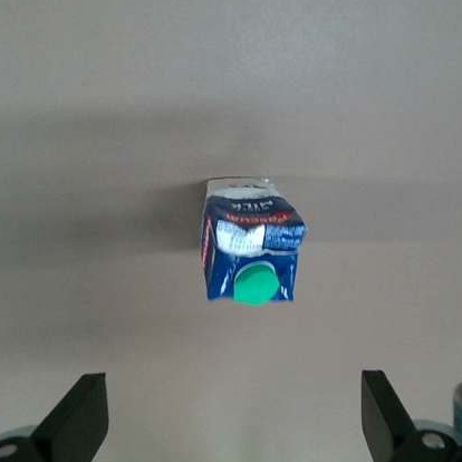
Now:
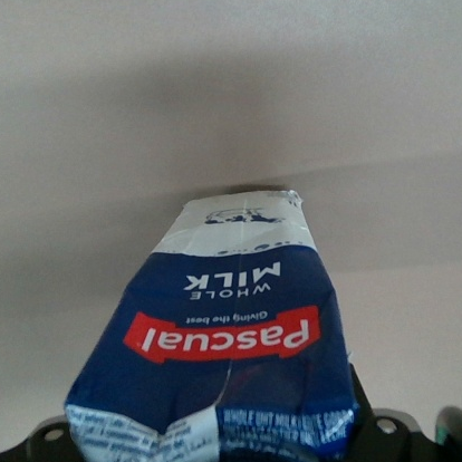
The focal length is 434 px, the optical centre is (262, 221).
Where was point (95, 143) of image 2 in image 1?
[158, 164]
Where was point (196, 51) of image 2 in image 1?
[226, 121]
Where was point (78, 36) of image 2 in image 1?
[162, 105]
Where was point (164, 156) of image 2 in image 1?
[198, 176]
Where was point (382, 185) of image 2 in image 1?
[319, 205]
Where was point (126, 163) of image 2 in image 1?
[175, 178]
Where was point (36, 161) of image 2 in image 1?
[119, 171]
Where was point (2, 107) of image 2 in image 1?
[107, 138]
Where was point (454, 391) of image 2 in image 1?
[355, 339]
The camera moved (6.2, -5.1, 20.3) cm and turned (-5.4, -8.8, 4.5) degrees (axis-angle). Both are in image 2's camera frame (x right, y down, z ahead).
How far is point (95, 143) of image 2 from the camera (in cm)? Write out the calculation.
Match in image 1: (158, 164)
Lens distortion: small
With the camera's turn undone = (158, 164) rotated by (5.4, 8.8, -4.5) degrees = (220, 129)
Disparity in x = 220 - 95 = 125 px
Pixels from centre = 220 - 262 = -42 px
Depth = (focal length * move right - pixels from centre * move ahead) / disparity = (434 * 6.2 - (-42) * 20.3) / 125 = (2690.8 - (-852.6)) / 125 = 3543.4 / 125 = 28.3 cm
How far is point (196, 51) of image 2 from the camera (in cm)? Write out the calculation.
Match in image 1: (226, 121)
Lens distortion: small
With the camera's turn undone = (226, 121) rotated by (5.4, 8.8, -4.5) degrees = (283, 78)
Disparity in x = 283 - 196 = 87 px
Pixels from centre = 283 - 262 = 21 px
Depth = (focal length * move right - pixels from centre * move ahead) / disparity = (434 * 6.2 - 21 * 20.3) / 87 = (2690.8 - 426.3) / 87 = 2264.5 / 87 = 26.0 cm
